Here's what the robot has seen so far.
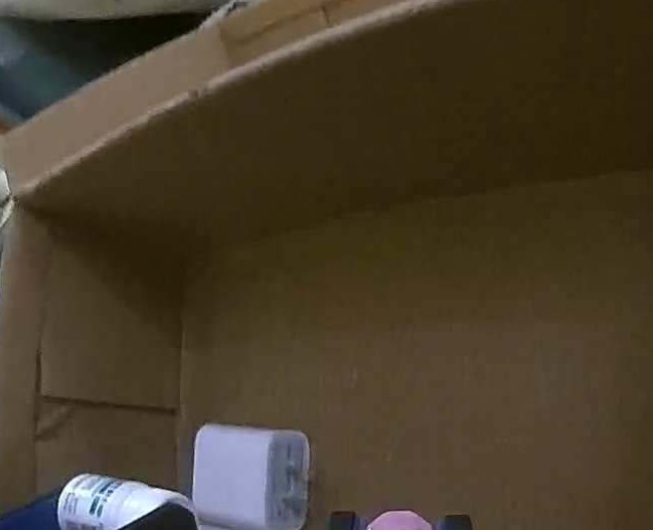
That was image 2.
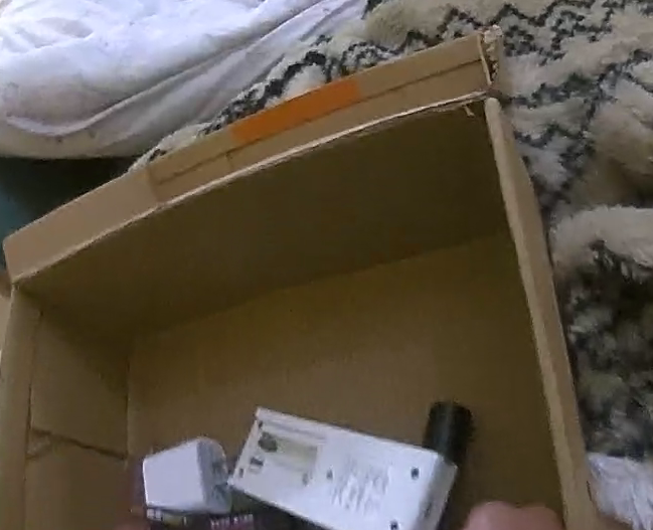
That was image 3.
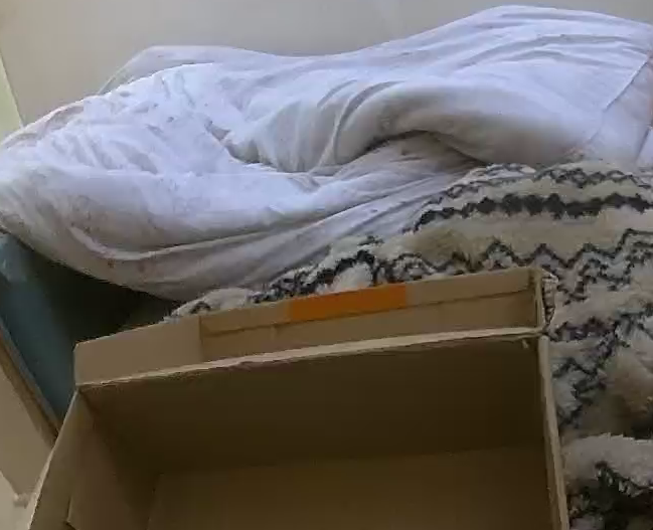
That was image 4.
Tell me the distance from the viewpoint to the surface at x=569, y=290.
18.3 inches
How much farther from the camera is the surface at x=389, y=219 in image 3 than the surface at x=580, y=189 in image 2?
3.9 inches
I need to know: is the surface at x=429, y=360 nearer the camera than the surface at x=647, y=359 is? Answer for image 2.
no
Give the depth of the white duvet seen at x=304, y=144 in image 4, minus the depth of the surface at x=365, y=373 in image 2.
25.0 inches
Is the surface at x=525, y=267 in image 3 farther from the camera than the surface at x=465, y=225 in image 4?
no
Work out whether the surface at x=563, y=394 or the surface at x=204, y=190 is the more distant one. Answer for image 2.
the surface at x=204, y=190
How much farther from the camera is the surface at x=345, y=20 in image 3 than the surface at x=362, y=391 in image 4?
11.9 inches
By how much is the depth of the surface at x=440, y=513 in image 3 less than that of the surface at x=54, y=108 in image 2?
1.5 inches
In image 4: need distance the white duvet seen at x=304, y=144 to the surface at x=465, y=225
15.4 inches
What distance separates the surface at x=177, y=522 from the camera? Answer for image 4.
15.3 inches
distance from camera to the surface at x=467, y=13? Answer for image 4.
65.6 inches
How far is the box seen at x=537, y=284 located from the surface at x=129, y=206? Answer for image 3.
13.8 inches
